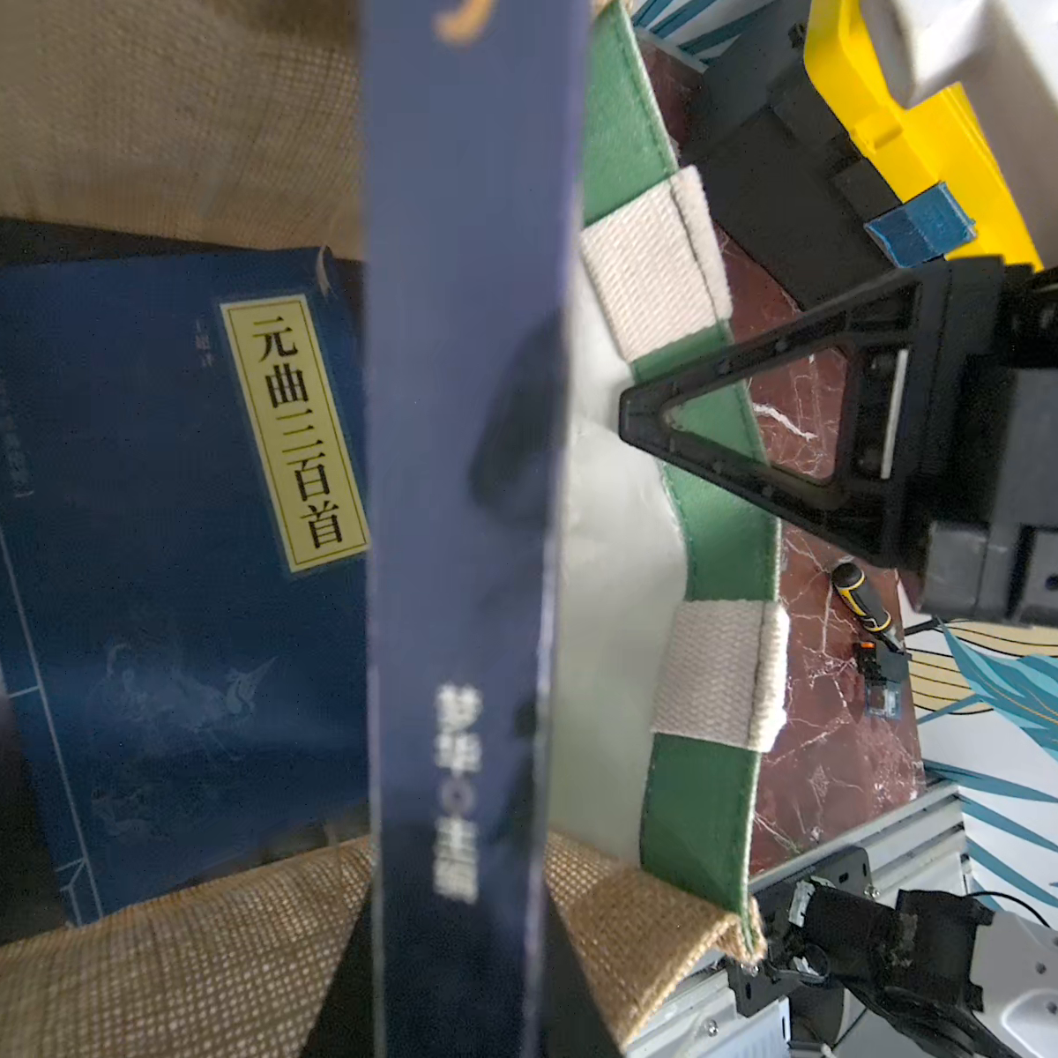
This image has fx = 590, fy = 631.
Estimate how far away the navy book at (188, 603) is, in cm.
17.6
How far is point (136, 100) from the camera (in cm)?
15.0
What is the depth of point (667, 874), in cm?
17.3
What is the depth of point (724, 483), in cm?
16.7
